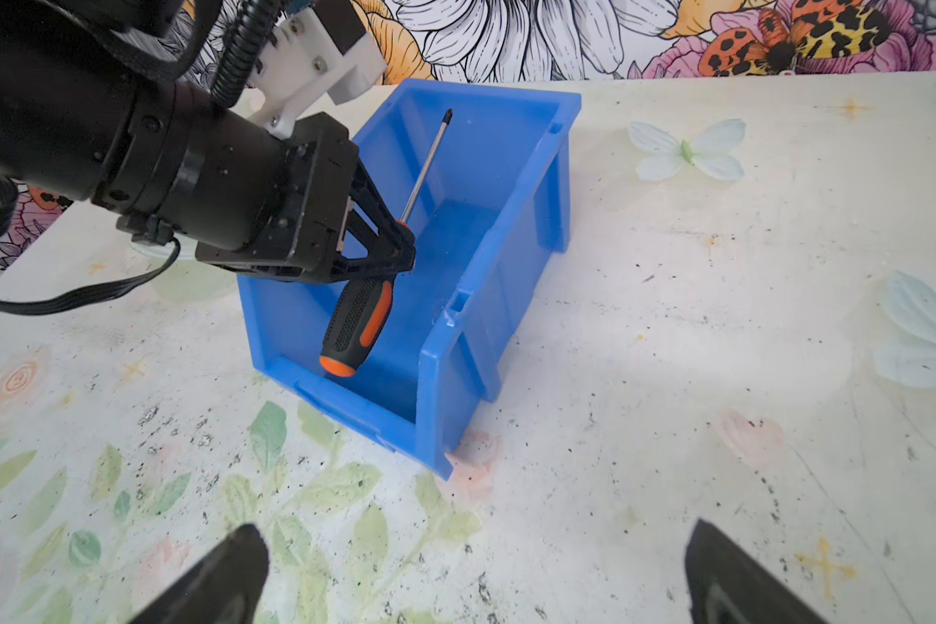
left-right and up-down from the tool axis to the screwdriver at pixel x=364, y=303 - 61 mm left and 26 mm down
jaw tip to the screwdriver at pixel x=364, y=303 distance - 176 mm
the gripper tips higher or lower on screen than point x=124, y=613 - higher
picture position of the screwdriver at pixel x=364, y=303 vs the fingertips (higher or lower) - higher
